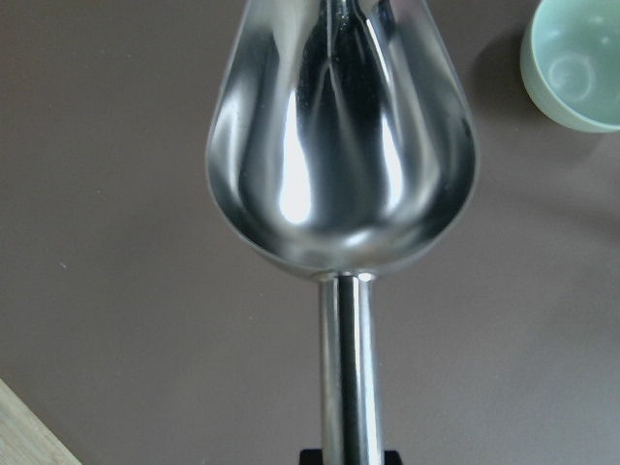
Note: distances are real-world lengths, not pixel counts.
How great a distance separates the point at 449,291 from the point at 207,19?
315 millimetres

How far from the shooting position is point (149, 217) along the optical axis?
0.369 m

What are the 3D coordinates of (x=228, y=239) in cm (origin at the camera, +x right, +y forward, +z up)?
(-6.9, 37.1, -0.7)

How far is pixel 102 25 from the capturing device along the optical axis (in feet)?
1.267

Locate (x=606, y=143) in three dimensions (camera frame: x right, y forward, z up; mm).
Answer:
(268, 405, 79)

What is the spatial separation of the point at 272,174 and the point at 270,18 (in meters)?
0.051

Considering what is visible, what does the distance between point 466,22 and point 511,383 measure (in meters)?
0.321

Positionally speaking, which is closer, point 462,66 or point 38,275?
point 38,275

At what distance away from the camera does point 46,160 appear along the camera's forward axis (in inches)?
14.50

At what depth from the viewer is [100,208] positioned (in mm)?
367

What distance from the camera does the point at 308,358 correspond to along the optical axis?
363 mm

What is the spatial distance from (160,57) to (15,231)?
186 mm

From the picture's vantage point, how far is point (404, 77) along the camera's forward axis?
13.6 centimetres

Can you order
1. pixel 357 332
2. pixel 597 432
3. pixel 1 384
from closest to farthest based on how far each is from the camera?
pixel 357 332 < pixel 1 384 < pixel 597 432

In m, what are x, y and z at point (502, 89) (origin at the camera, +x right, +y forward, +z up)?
(0.173, 0.404, 0.128)

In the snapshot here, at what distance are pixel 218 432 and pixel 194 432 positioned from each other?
0.019 metres

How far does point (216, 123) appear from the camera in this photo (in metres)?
0.147

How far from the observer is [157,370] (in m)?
0.354

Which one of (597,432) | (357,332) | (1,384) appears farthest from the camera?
(597,432)

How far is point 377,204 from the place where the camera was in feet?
0.429

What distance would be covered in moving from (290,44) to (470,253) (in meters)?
0.293

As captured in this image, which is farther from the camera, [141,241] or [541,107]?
[541,107]

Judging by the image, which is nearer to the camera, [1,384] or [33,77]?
[1,384]
